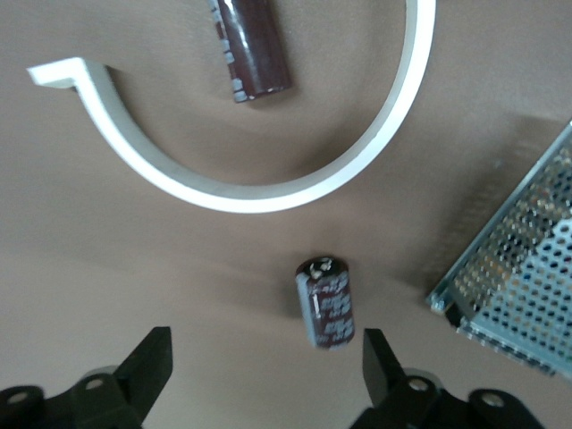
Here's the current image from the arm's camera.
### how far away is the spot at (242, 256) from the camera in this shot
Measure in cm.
Roughly 21.1 centimeters.

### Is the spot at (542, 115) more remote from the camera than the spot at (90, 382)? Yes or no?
Yes.

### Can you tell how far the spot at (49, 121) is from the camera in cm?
Roughly 18.7 centimeters.

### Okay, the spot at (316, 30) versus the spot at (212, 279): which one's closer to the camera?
The spot at (316, 30).

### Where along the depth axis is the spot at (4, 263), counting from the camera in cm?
Roughly 22.0 centimeters.

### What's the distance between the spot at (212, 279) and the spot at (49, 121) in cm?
Roughly 12.6 centimeters.

